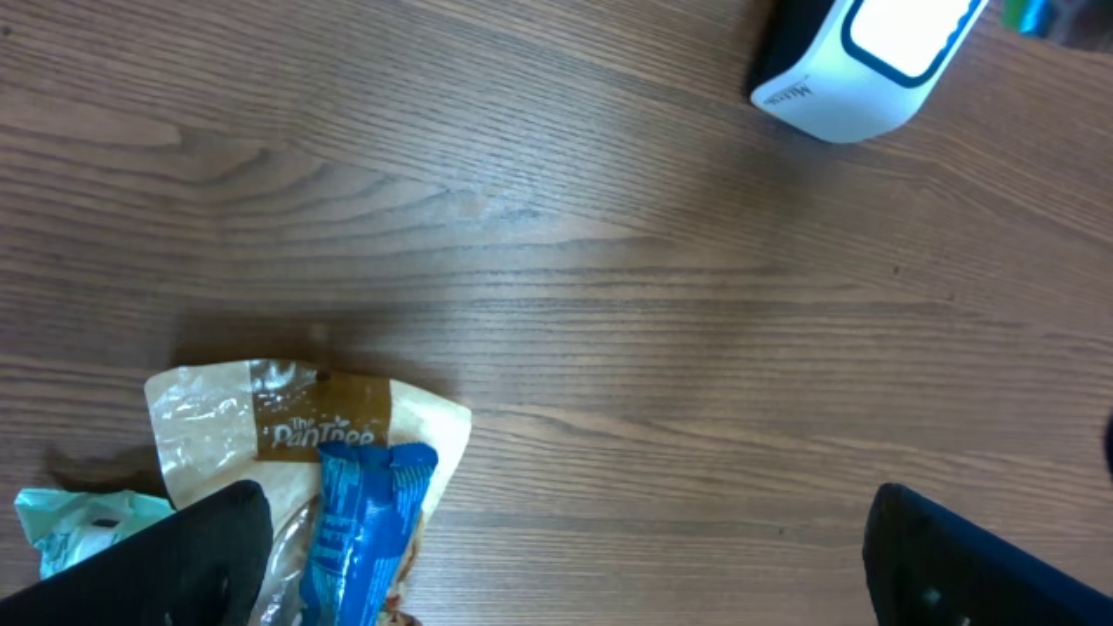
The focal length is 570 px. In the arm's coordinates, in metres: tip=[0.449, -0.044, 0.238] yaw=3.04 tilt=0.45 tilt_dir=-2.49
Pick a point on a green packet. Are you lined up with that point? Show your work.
Green packet: pixel (75, 524)
Going straight down, the gripper lands at: (416, 310)
Error right in the picture ≈ -0.160 m
Error up in the picture ≈ -0.090 m
Picture right, in the arm's axes = (cos(yaw), sin(yaw)) = (cos(3.04), sin(3.04)) = (-0.995, 0.101)
Picture up, in the arm's axes = (-sin(yaw), cos(yaw)) = (-0.101, -0.995)
Move = error right × picture right + error up × picture up = -0.160 × (-0.995, 0.101) + (-0.090) × (-0.101, -0.995) = (0.168, 0.073) m
Goal = tip + move = (0.449, -0.044) + (0.168, 0.073) = (0.617, 0.029) m
Length of the move = √(0.168² + 0.073²) = 0.183 m
Lined up (within 0.02 m)? 0.183 ≥ 0.02, so no
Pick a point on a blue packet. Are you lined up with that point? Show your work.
Blue packet: pixel (376, 477)
Going straight down, the gripper lands at: (416, 310)
Error right in the picture ≈ -0.027 m
Error up in the picture ≈ -0.073 m
Picture right, in the arm's axes = (cos(yaw), sin(yaw)) = (cos(3.04), sin(3.04)) = (-0.995, 0.101)
Picture up, in the arm's axes = (-sin(yaw), cos(yaw)) = (-0.101, -0.995)
Move = error right × picture right + error up × picture up = -0.027 × (-0.995, 0.101) + (-0.073) × (-0.101, -0.995) = (0.034, 0.070) m
Goal = tip + move = (0.449, -0.044) + (0.034, 0.070) = (0.483, 0.026) m
Length of the move = √(0.034² + 0.070²) = 0.078 m
Lined up (within 0.02 m)? 0.078 ≥ 0.02, so no
